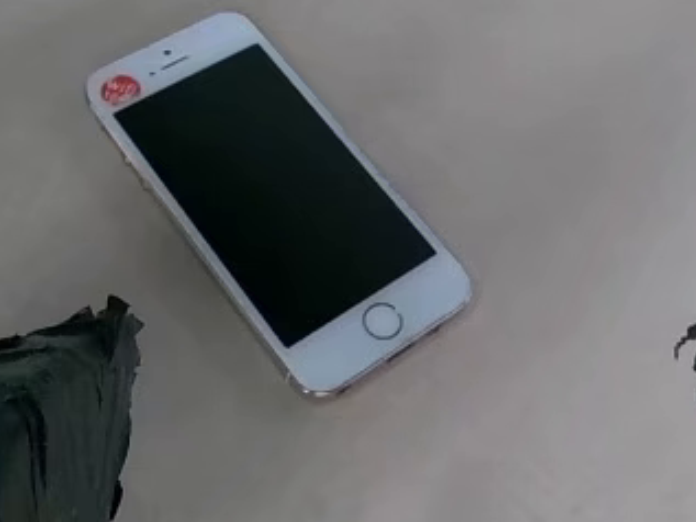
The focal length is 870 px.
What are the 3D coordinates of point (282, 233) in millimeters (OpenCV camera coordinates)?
(-17, -7, 230)

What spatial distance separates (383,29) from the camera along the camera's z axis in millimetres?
272

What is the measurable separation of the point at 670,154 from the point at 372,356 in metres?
0.110

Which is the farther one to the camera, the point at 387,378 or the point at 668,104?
the point at 668,104

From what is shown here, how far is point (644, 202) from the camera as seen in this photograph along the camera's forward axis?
0.245 m

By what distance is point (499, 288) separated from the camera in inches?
9.00

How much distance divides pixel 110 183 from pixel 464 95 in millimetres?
106

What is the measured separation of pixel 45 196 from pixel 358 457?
4.39 inches

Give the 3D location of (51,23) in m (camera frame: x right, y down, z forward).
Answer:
(-0.091, -0.073, 0.266)

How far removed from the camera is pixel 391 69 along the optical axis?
264 millimetres

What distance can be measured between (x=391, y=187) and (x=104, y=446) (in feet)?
0.521

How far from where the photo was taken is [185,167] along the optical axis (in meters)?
0.238

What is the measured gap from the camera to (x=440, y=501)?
0.662 feet

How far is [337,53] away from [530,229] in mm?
81

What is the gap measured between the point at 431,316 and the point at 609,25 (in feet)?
0.403

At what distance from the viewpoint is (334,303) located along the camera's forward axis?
22.1cm

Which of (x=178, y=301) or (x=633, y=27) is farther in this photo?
(x=633, y=27)

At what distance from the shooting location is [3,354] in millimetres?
82

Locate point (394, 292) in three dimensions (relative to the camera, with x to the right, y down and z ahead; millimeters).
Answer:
(12, 8, 224)

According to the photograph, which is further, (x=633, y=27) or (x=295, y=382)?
(x=633, y=27)

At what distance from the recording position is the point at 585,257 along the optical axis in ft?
0.768
